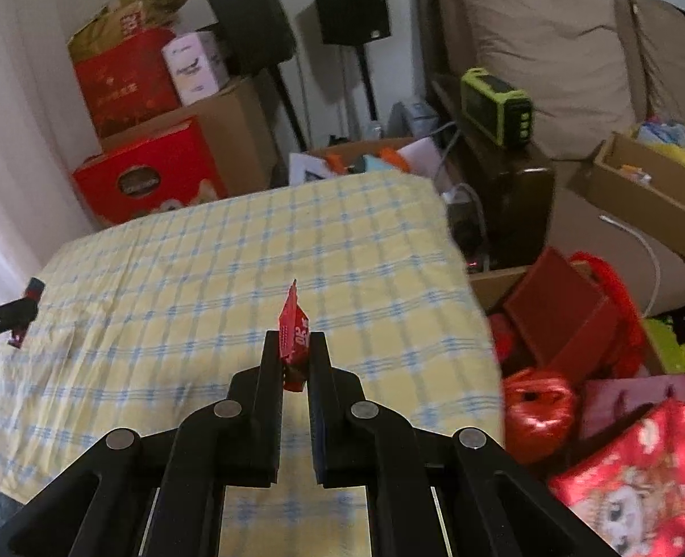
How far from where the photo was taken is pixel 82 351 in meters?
0.29

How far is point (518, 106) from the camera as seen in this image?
0.42 meters

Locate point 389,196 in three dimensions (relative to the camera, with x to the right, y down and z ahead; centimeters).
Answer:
(5.5, -9.3, 39.2)

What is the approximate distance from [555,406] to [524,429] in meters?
0.04

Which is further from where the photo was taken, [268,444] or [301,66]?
[301,66]

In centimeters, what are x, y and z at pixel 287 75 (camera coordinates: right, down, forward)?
(-15.9, -65.0, 98.0)

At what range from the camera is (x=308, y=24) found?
2.853 feet

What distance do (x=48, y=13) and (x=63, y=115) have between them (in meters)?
0.28

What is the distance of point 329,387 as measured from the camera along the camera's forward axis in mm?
93

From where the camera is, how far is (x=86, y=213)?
0.60 metres

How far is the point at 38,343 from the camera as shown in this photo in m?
0.31

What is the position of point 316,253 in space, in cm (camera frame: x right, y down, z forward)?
(-2.5, -2.5, 34.6)

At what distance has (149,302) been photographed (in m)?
0.33

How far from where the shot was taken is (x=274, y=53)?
697mm

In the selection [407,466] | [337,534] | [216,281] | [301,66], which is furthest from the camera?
[301,66]

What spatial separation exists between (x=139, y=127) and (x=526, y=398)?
0.87m

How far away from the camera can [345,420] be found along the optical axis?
8.1cm

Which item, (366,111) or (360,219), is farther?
(366,111)

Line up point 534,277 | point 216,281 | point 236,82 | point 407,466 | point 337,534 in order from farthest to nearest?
point 236,82 → point 534,277 → point 216,281 → point 337,534 → point 407,466

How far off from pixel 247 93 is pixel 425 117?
0.47 meters

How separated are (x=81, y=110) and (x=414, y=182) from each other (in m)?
0.77

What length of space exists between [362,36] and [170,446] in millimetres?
970

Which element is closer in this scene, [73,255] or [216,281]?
[216,281]
